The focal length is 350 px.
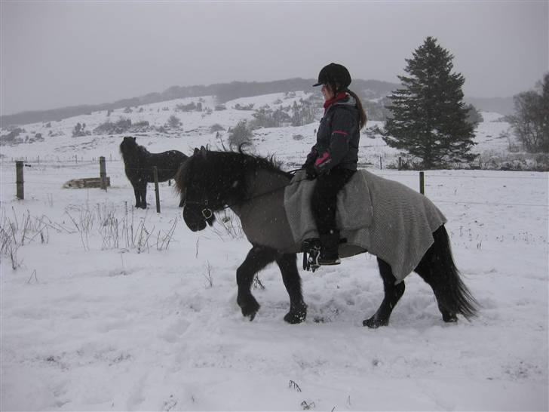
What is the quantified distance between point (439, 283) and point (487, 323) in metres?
0.62

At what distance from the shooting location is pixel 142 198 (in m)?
11.8

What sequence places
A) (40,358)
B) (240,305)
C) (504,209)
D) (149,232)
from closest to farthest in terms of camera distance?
(40,358) < (240,305) < (149,232) < (504,209)

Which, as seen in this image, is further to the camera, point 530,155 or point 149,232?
point 530,155

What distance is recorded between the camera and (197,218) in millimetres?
3543

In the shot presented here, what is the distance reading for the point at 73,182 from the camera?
51.1ft

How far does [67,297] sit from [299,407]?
314cm

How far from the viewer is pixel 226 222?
27.6ft

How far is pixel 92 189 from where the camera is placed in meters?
15.4

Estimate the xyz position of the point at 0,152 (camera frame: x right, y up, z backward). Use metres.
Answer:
(-32.18, 6.24, -40.75)

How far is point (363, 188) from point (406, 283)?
1.97m

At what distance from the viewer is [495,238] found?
25.4 ft

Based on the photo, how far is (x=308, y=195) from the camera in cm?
335

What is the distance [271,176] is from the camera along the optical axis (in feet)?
12.3

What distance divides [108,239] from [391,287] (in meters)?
5.08

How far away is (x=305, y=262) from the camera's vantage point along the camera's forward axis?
3611 mm

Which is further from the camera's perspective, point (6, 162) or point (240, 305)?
point (6, 162)

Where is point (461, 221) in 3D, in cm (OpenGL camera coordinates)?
(539, -44, -998)

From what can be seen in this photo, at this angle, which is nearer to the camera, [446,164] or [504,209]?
[504,209]

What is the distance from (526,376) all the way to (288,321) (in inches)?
81.2

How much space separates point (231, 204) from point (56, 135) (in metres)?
70.3

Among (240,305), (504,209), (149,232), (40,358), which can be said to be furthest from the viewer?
(504,209)

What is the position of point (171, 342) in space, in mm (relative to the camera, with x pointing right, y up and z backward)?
(-960, -1269, -3236)
